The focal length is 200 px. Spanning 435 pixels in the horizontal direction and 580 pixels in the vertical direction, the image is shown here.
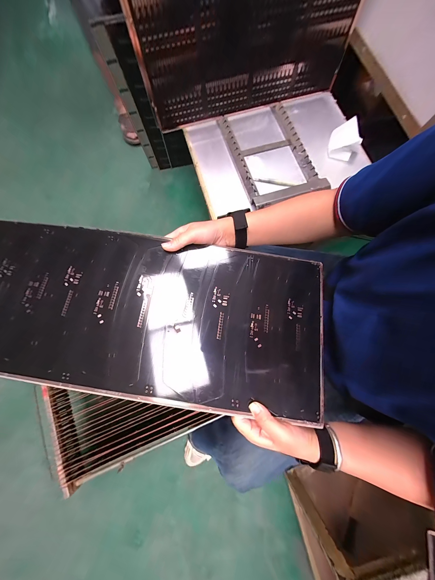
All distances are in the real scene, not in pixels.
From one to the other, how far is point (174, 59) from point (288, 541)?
1.553 m

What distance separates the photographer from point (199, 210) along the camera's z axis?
1.025 meters

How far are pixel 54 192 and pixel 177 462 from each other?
67.56 inches

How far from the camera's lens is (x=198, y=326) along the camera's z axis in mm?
305

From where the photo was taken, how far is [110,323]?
0.304m

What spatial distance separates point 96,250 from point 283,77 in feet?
2.126

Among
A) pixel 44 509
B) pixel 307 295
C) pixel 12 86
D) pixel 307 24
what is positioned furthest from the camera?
pixel 12 86

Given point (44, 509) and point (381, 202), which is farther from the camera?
point (44, 509)

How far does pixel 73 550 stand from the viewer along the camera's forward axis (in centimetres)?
73.7

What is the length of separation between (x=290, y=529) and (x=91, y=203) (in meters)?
1.881

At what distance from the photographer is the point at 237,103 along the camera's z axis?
53.2 cm

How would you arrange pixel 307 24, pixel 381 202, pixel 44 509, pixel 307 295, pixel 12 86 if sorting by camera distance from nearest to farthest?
pixel 381 202 → pixel 307 295 → pixel 307 24 → pixel 44 509 → pixel 12 86

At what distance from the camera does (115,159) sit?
1.208 metres

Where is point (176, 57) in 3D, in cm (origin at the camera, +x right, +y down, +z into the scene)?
(-8.8, -49.9, 42.5)

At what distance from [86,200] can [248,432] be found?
5.042ft

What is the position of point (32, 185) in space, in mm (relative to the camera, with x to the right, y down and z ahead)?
(-1166, -661, 1246)

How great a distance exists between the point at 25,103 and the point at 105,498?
1972mm

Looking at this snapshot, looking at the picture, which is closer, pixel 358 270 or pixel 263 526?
pixel 358 270

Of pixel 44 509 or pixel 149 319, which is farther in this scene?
pixel 44 509

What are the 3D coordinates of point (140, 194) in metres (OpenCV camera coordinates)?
(-0.425, -0.525, 1.087)

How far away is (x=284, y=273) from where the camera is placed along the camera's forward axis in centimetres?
33.8

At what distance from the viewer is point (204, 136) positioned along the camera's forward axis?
567 mm

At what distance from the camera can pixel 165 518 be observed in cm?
78.3
